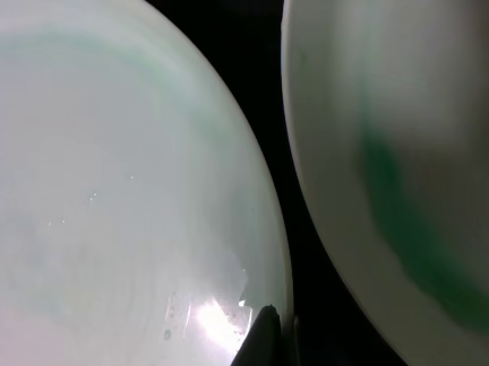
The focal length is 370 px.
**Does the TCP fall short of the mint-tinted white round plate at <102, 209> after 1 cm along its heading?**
Yes.

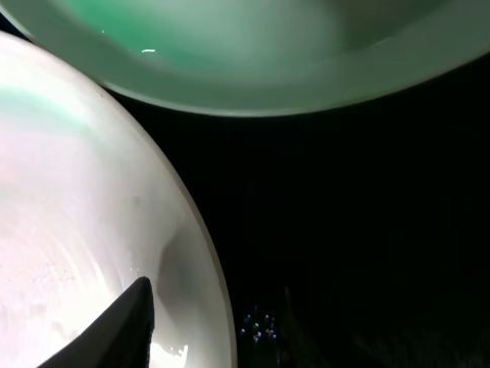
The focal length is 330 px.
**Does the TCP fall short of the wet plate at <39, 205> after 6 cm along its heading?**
No.

